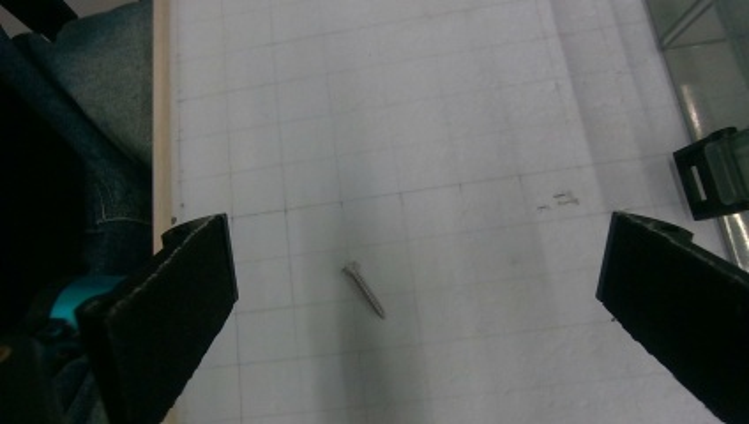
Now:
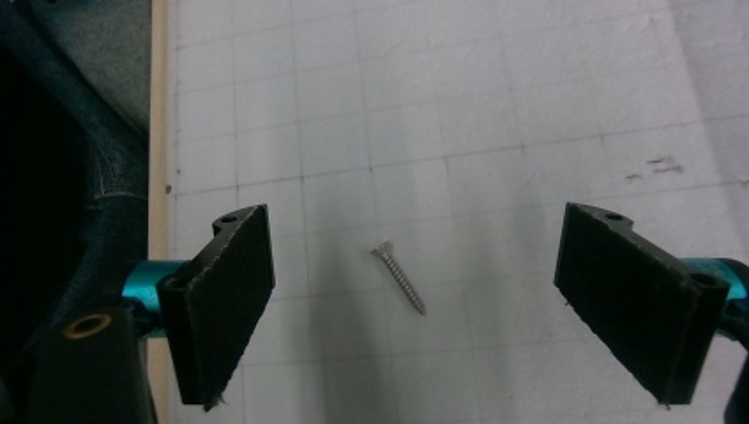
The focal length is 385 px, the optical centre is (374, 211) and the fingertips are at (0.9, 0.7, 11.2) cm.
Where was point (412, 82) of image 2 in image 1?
[374, 132]
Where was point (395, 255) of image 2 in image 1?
[361, 272]
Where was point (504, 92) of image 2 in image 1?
[445, 141]
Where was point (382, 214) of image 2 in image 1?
[351, 239]
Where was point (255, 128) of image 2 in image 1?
[246, 169]
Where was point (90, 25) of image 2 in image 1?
[90, 66]
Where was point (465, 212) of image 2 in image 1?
[415, 237]
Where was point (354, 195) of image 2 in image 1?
[328, 224]
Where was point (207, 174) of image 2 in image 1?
[207, 207]
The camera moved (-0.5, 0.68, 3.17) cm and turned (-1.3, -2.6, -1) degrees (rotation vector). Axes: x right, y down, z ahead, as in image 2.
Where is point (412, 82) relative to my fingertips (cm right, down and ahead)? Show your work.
Match in image 1: (374, 132)
Lens distortion: small
With the camera's turn undone = (374, 132) rotated by (1.3, 2.6, 1) degrees = (393, 123)
Shift in y = 123 - 82 = 41 px
Pixels from centre = 123 - 211 = -88 px
Depth = (focal length * move down - pixels from centre * move ahead) / shift = (385 * 0.68 - (-88) * 3.17) / 41 = (261.8 - (-278.96)) / 41 = 540.76 / 41 = 13.2 cm
Right of the camera = (x - centre x) * depth / focal length = (412 - 374) * 13.2 / 385 = 1.3 cm
Down from the camera = (y - centre y) * depth / focal length = (82 - 211) * 13.2 / 385 = -4.4 cm
From the fingertips = (right, down, depth) - fingertips = (1.3, -4.4, 13.2) - (0.9, 0.7, 11.2) = (0.4, -5.1, 2.0) cm
Is that point where the fingertips would close? no
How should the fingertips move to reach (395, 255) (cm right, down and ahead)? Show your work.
Match in image 1: (361, 272)
Lens distortion: small
With the camera's turn undone = (361, 272) rotated by (1.3, 2.6, 1) degrees = (378, 263)
Shift in x = 378 - 395 = -17 px
Pixels from centre = 378 - 374 = 4 px
Depth = (focal length * move right - pixels from centre * move ahead) / shift = (385 * (-0.5) - 4 * 3.17) / (-17) = (-192.5 - 12.68) / (-17) = -205.18 / (-17) = 12.1 cm
Right of the camera = (x - centre x) * depth / focal length = (395 - 374) * 12.1 / 385 = 0.7 cm
Down from the camera = (y - centre y) * depth / focal length = (255 - 211) * 12.1 / 385 = 1.4 cm
From the fingertips = (right, down, depth) - fingertips = (0.7, 1.4, 12.1) - (0.9, 0.7, 11.2) = (-0.2, 0.7, 0.9) cm
Is that point where the fingertips would close? maybe
